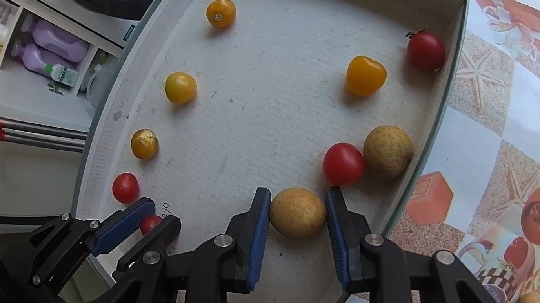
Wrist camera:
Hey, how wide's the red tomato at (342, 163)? roughly 0.020 metres
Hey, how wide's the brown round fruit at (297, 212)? roughly 0.027 metres
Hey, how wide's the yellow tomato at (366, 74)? roughly 0.020 metres
